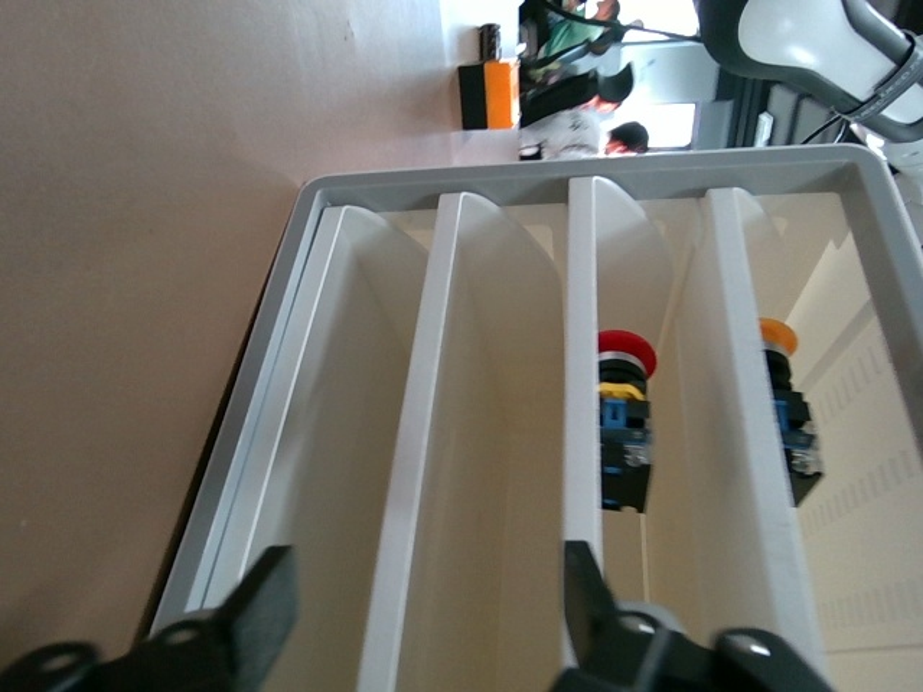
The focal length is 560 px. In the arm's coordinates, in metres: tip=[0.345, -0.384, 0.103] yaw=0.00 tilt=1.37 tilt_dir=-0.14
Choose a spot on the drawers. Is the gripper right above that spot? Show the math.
Drawers: at (431, 434)
Going straight down, the gripper lands at: (113, 529)
Gap right in the picture ≈ 0.065 m
Gap up in the picture ≈ 0.015 m
Picture right, in the arm's axes = (cos(yaw), sin(yaw)) = (cos(0.00), sin(0.00)) = (1.000, 0.000)
Picture up, in the arm's axes = (-sin(yaw), cos(yaw)) = (0.000, 1.000)
Move = gap right × picture right + gap up × picture up = 0.065 × (1.000, 0.000) + 0.015 × (0.000, 1.000) = (0.065, 0.015) m
Target = tip + move = (0.345, -0.384) + (0.065, 0.015) = (0.410, -0.369) m
Length of the move = √(0.065² + 0.015²) = 0.067 m
Lined up (within 0.02 m)? 0.067 ≥ 0.02, so no
